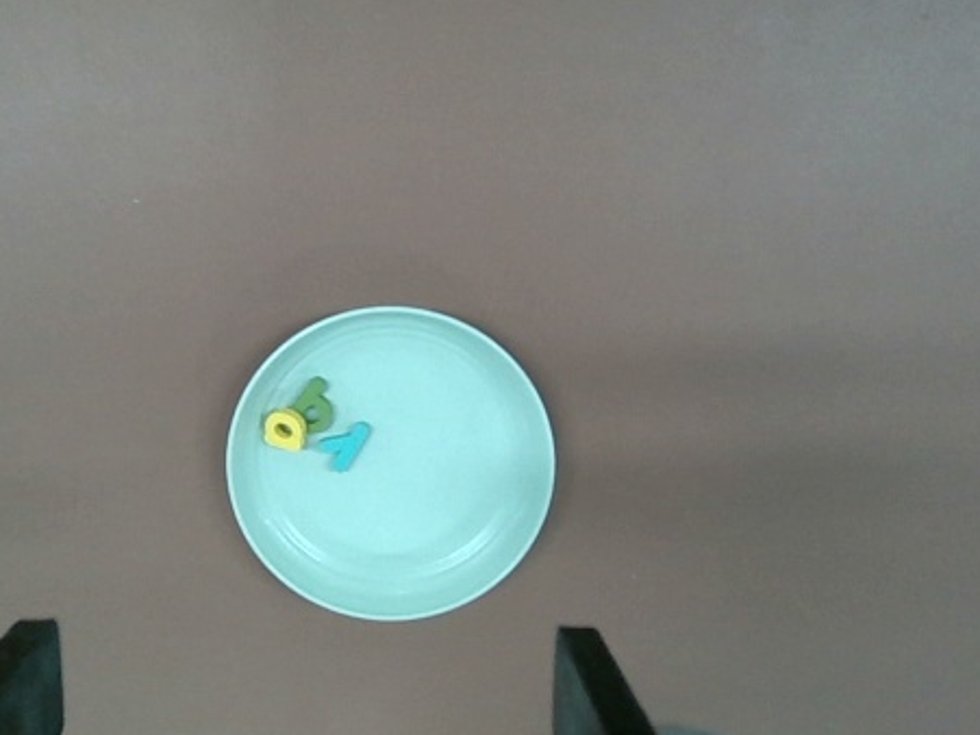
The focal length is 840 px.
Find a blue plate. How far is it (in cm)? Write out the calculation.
Pixel: (400, 536)
Endpoints: (227, 463), (555, 463)
Size in pixels = 555 - 227 = 328 px
Real size ~ 19.8 cm
Depth = focal length * real size / size in pixels = 840 * 19.8 / 328 = 50.7 cm
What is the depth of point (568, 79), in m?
0.489
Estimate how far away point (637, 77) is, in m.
0.487
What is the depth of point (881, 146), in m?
0.491
